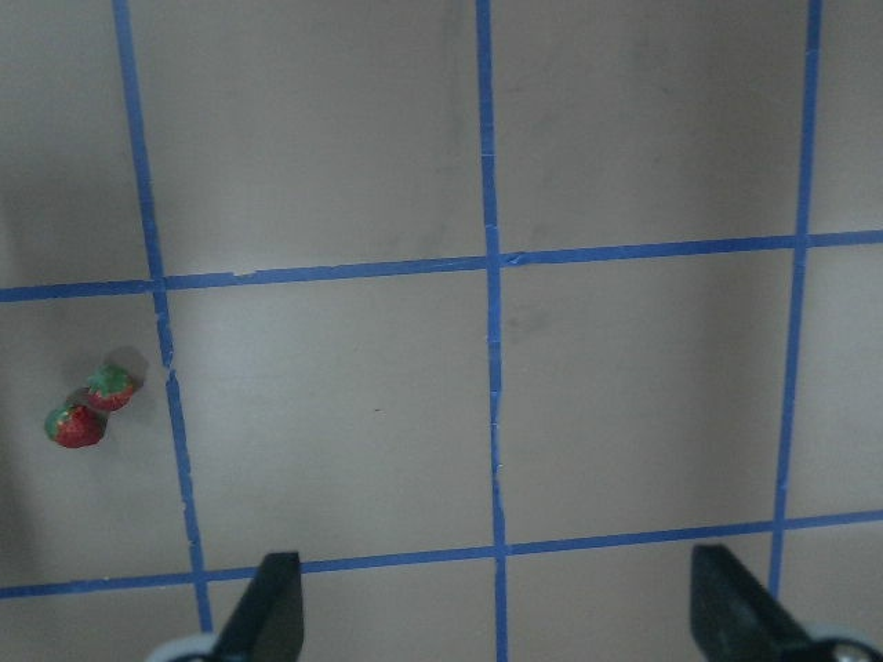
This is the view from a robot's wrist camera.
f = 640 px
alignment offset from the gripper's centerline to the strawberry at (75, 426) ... Left by 27.7cm; down by 4.0cm
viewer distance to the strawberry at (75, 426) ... 45.5cm
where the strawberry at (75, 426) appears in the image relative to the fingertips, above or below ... Above
